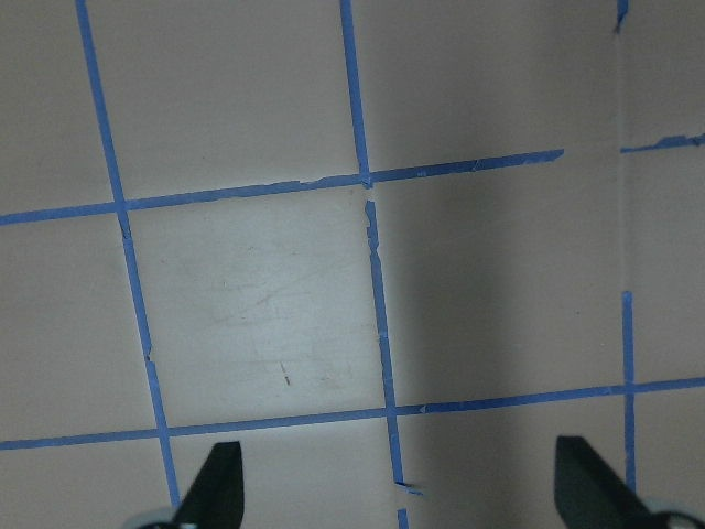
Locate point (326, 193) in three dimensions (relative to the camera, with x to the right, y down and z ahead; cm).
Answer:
(-2.9, -6.7, 48.6)

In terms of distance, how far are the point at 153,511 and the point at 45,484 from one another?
121 millimetres

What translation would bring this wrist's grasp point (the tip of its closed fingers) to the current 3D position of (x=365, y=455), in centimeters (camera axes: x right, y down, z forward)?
(-0.4, 14.4, 37.5)

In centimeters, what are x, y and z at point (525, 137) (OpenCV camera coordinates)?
(15.6, -11.7, 47.2)

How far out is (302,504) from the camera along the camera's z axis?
0.548 meters

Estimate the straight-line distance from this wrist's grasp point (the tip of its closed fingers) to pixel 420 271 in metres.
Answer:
0.345

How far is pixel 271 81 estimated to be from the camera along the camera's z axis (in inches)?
18.44

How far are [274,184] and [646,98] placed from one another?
351 millimetres

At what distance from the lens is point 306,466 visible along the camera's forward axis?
54.0cm

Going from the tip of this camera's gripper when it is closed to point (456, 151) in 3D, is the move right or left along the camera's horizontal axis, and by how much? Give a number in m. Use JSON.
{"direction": "right", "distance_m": 0.081}

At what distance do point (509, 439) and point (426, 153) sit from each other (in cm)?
30.4

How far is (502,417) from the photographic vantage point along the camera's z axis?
524 mm

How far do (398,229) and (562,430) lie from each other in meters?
0.270

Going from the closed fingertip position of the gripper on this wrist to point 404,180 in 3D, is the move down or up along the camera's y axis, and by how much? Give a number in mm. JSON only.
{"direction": "up", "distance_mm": 137}

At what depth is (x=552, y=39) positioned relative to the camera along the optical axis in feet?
1.494

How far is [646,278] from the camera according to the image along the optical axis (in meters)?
0.493

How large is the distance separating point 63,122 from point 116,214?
9.7 centimetres

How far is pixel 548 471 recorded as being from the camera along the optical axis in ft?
1.752

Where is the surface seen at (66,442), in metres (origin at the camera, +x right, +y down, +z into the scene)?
(-0.310, 0.191, 0.542)

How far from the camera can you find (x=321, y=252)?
49.7 centimetres

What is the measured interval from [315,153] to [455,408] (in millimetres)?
292

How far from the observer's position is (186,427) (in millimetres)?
536
